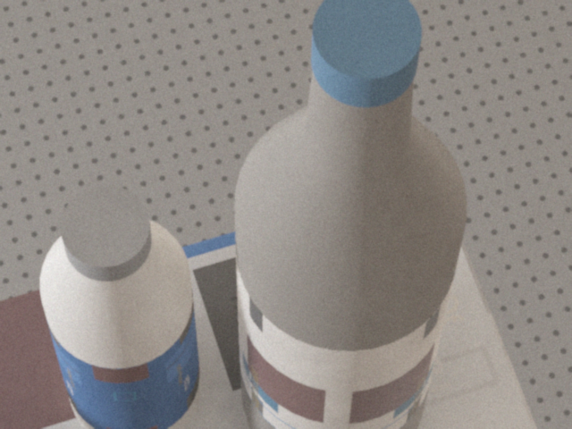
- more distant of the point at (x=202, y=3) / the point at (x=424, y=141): the point at (x=202, y=3)
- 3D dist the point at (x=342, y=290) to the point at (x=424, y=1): 1358 mm
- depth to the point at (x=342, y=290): 626 mm
